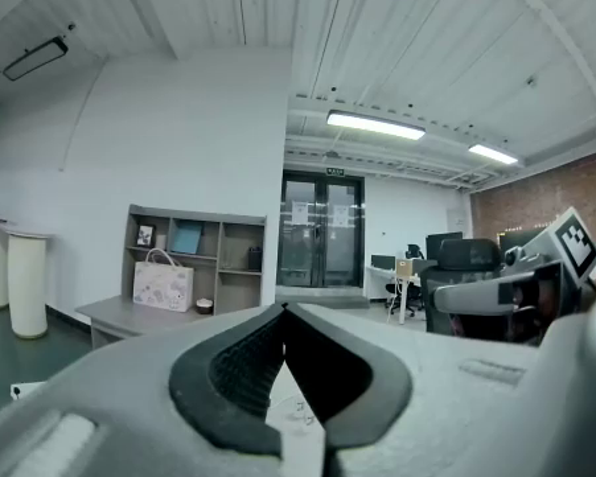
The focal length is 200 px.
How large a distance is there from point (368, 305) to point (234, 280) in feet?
10.281

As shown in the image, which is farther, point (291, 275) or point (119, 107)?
point (291, 275)

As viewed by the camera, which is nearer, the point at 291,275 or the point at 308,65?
the point at 308,65

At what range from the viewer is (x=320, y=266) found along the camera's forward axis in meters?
3.890

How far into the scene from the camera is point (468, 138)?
240.3cm

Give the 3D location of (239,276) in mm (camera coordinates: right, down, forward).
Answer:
(-353, 240, 1196)

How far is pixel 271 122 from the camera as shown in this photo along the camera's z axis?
4.144 ft

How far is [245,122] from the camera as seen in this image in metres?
1.237

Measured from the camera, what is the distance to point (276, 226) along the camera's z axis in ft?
4.017

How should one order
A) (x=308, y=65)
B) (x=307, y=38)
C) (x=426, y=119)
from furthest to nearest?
(x=426, y=119)
(x=308, y=65)
(x=307, y=38)

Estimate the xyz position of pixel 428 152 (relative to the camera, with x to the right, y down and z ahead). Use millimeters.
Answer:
(2480, -1529, 3140)

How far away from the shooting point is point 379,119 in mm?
1800

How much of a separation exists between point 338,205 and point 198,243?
3273 millimetres

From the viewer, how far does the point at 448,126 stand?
90.31 inches

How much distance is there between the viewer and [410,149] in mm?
3118

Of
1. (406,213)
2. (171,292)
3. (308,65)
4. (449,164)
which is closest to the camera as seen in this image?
(171,292)

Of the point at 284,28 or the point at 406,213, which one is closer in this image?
the point at 284,28

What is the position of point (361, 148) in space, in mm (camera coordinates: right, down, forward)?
(1068, -1462, 2998)

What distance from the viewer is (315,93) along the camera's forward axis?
6.361ft

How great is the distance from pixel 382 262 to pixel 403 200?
1533 mm

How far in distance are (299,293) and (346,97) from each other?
10.850 feet

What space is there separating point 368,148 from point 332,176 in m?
1.104

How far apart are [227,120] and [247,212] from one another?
0.699 metres
